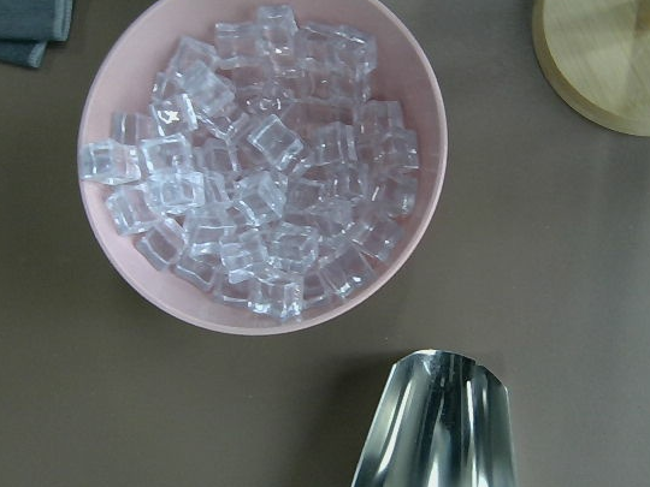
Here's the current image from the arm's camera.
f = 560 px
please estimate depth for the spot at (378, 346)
About 14.5 in.
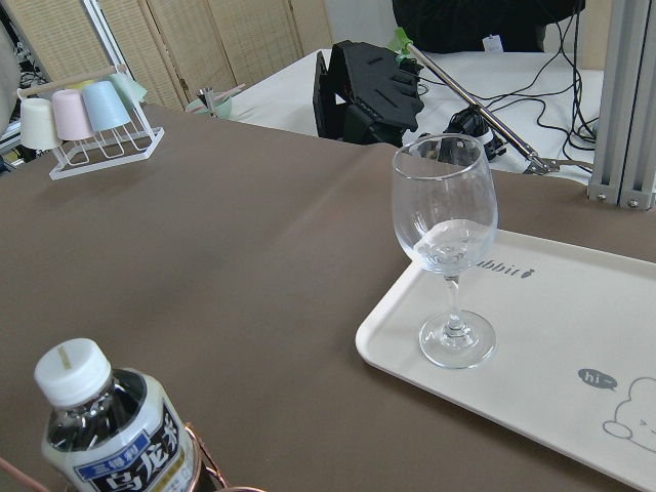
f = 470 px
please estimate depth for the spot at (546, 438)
About 14.0 in.
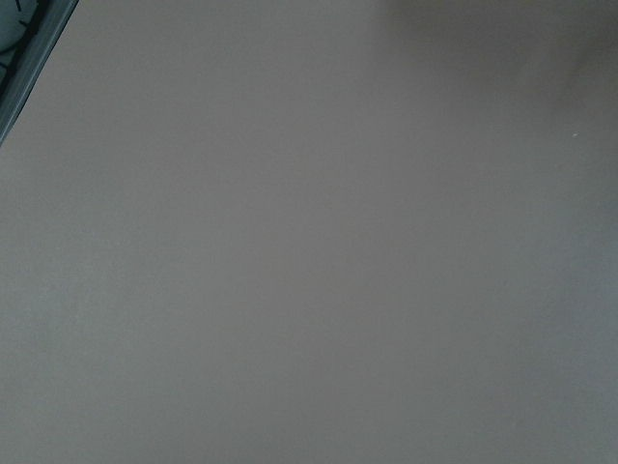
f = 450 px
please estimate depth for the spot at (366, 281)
About 15.8 in.
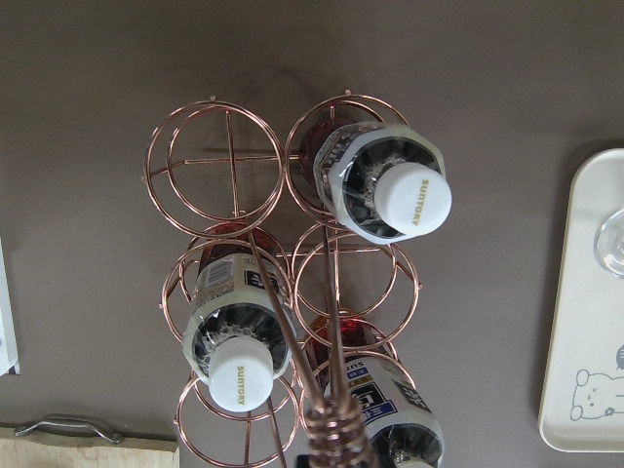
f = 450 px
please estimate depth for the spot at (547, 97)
About 14.9 in.
